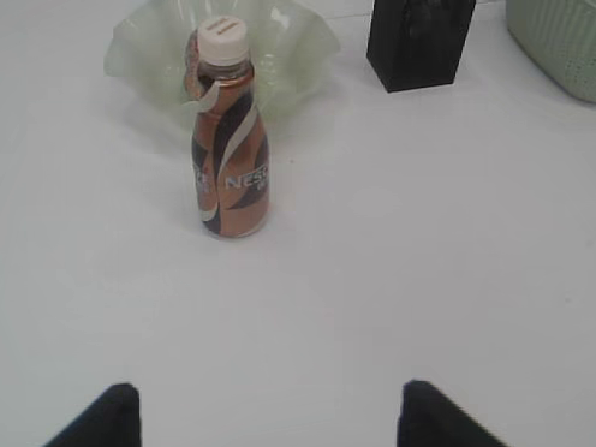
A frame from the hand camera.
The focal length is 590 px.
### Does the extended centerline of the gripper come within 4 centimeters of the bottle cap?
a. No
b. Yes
a

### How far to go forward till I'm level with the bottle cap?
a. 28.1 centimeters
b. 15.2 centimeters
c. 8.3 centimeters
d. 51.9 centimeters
a

